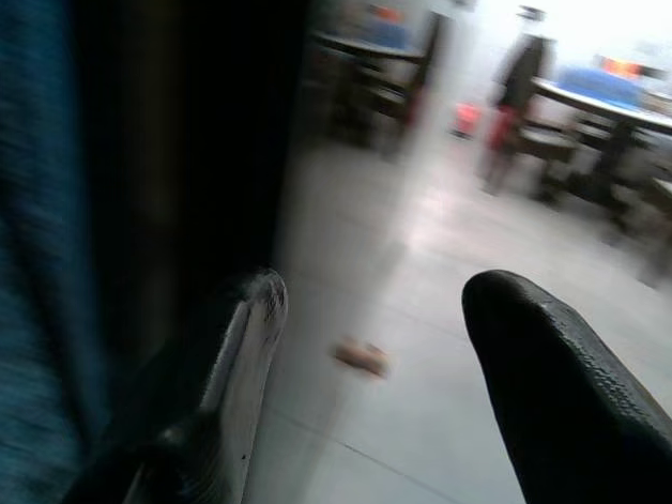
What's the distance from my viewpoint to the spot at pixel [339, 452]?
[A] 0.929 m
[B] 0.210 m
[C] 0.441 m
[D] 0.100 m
A
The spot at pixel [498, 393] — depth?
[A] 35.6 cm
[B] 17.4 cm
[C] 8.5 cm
C
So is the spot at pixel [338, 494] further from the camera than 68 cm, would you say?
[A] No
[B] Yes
B
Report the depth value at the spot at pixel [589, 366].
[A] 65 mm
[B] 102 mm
A
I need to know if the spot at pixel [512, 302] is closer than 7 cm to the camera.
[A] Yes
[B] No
B
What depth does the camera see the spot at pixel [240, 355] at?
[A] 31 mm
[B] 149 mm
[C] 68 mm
C
